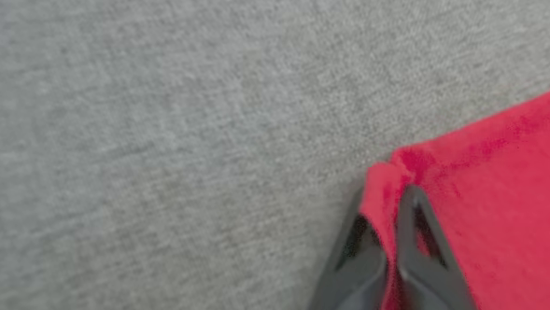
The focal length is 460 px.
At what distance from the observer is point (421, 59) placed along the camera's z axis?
106 millimetres

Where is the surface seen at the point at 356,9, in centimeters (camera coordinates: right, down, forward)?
(1.9, -3.6, 11.2)

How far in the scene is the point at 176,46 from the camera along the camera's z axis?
0.105m

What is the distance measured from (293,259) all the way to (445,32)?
6.8 centimetres

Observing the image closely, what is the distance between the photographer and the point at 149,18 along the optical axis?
10.8cm

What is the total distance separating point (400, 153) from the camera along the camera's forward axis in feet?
0.310

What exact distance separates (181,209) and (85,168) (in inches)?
0.73

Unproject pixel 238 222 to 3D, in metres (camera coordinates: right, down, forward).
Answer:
(-0.006, 0.012, 0.089)

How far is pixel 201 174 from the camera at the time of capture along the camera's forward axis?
0.305 ft

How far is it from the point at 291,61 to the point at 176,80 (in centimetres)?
2.4

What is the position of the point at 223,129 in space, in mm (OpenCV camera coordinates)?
(-10, -5, 97)

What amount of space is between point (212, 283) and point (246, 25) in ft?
0.184

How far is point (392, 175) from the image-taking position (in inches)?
3.56

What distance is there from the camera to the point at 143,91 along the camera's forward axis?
0.100 meters

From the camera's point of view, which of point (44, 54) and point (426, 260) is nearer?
point (426, 260)

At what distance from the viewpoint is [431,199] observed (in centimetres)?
9.0

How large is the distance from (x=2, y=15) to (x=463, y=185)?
0.100 m

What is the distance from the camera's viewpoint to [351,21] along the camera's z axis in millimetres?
110

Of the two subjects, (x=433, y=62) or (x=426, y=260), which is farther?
(x=433, y=62)

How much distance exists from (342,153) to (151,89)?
1.56 inches
